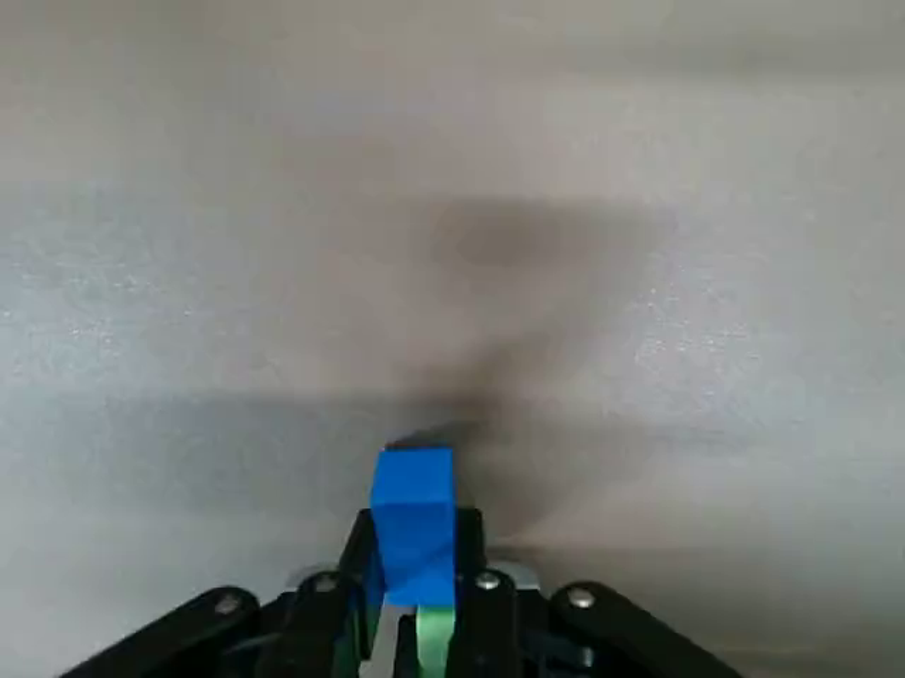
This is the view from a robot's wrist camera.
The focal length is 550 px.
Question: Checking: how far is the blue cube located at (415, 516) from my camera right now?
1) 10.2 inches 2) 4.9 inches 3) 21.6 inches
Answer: 2

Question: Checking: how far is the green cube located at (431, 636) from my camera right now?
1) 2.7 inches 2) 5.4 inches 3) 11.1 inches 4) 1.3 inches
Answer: 2

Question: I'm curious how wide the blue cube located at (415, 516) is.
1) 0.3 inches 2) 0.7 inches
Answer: 2

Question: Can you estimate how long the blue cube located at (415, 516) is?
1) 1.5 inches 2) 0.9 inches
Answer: 1

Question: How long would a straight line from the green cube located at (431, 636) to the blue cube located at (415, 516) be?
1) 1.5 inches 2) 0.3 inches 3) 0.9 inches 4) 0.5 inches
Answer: 1

